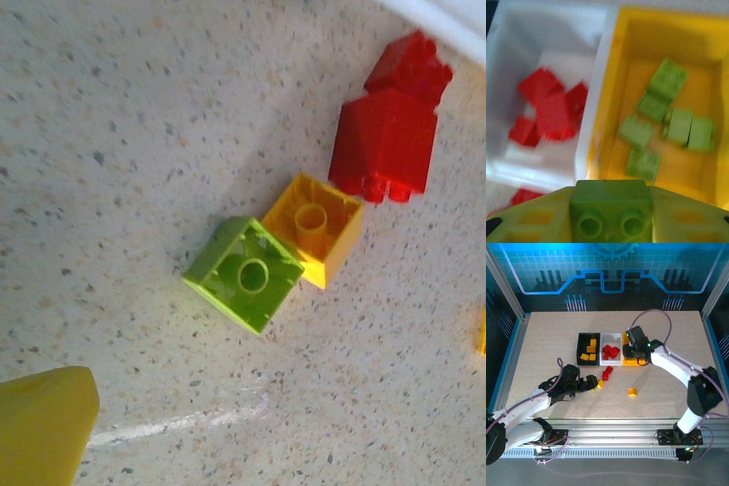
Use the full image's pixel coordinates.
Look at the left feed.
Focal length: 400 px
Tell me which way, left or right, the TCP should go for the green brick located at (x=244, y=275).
Hmm, left.
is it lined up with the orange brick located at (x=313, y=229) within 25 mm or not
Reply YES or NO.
YES.
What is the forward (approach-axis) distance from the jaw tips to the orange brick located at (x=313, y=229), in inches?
Roughly 3.2 in.
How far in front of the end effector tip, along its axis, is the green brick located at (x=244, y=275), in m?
0.059 m more.
